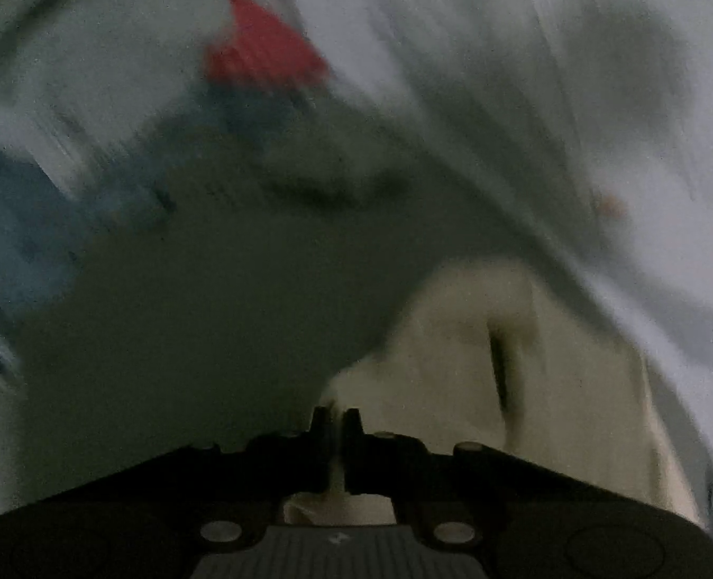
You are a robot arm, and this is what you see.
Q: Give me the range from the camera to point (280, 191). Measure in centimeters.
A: 34.7
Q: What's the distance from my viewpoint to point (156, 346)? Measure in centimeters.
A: 20.9
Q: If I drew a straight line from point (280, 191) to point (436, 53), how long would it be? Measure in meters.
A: 0.396
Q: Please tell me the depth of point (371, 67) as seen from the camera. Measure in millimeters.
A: 585
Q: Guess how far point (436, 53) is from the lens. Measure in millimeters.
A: 539
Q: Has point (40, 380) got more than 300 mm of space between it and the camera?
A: no
